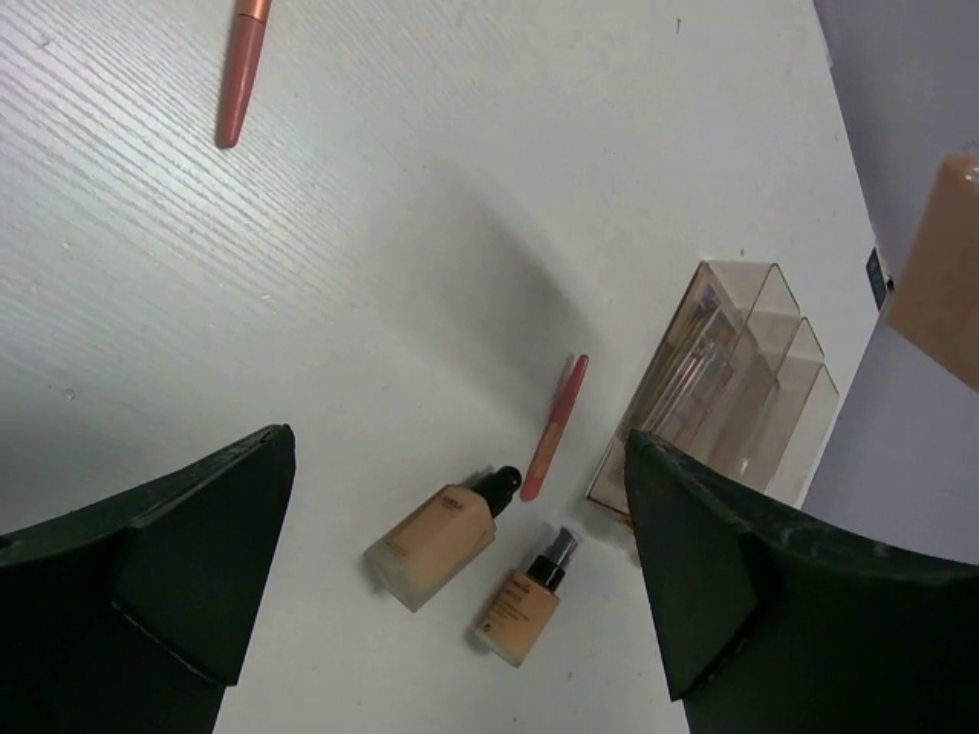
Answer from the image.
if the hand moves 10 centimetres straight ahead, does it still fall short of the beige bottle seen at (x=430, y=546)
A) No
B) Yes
A

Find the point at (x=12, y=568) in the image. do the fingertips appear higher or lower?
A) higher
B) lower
A

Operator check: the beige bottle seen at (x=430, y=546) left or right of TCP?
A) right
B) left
B

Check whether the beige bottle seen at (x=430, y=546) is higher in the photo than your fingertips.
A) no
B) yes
A

